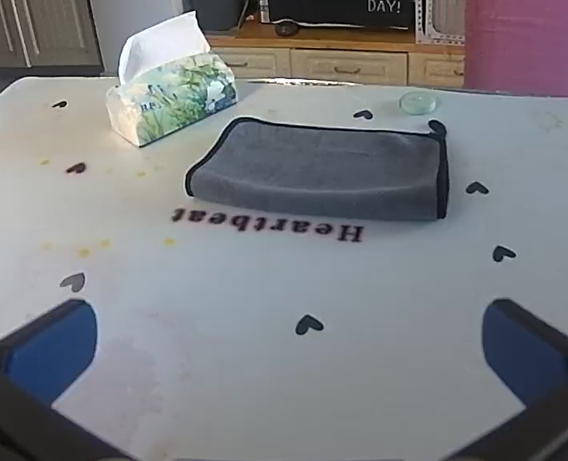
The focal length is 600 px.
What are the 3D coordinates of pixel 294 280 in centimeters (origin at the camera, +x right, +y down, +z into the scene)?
(1.0, 5.0, 59.2)

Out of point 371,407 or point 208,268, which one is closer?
point 371,407

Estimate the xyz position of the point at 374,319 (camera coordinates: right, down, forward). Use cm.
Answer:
(8.2, 8.3, 54.1)

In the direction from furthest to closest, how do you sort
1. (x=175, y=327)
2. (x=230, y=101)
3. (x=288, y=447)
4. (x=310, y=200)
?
(x=230, y=101) > (x=310, y=200) > (x=175, y=327) > (x=288, y=447)

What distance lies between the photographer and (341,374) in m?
0.499

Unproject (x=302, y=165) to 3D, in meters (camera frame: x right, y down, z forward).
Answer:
(0.022, -0.079, 0.725)

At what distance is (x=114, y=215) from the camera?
2.296 feet

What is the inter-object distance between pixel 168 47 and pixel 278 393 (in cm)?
55.1

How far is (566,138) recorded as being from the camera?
2.433ft

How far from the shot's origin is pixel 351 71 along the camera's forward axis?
7.785 feet

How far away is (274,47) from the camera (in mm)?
2400

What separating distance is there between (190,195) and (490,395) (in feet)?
1.355

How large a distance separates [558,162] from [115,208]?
1.834ft

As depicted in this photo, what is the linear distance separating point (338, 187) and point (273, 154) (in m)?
0.116

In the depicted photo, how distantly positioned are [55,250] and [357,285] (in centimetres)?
34.3

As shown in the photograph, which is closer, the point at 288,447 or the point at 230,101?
the point at 288,447

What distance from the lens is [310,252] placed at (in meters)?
0.623

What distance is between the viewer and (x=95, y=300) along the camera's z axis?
587mm

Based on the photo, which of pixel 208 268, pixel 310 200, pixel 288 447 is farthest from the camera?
pixel 310 200

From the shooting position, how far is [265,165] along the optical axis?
0.730 metres

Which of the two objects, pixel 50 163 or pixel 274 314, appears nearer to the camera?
pixel 274 314

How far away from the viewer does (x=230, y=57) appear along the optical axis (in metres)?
2.478

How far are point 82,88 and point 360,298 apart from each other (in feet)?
2.242
